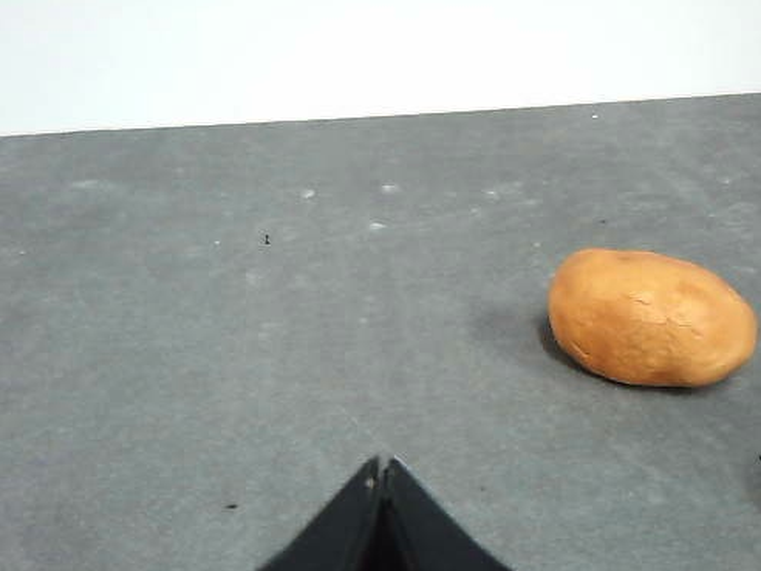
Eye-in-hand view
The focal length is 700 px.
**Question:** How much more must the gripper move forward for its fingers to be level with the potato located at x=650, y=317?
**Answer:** 17.5 centimeters ahead.

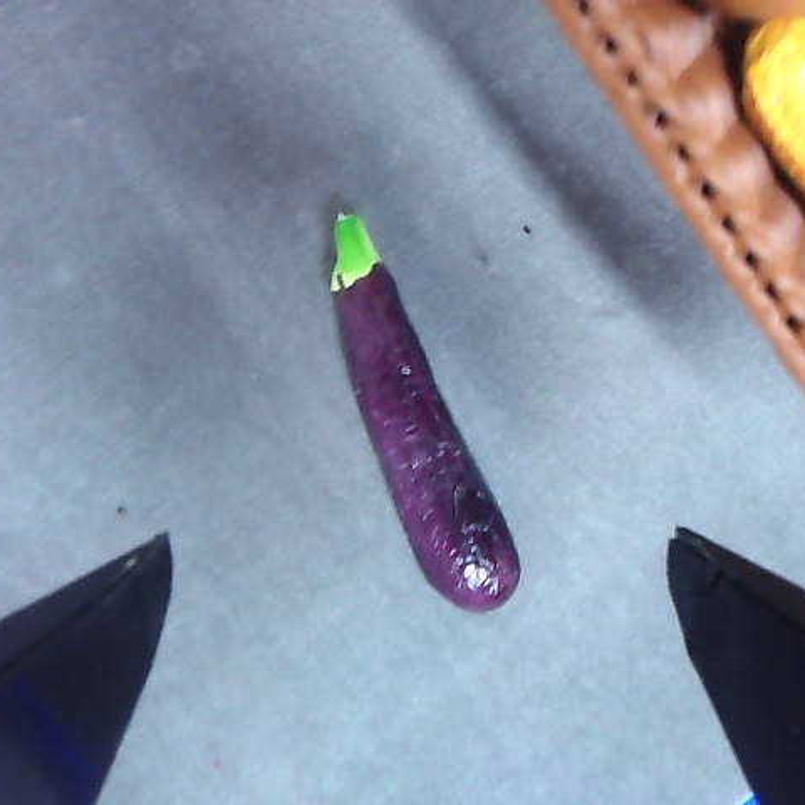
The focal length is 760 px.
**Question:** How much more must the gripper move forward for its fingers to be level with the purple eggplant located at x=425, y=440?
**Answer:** 16.8 centimeters ahead.

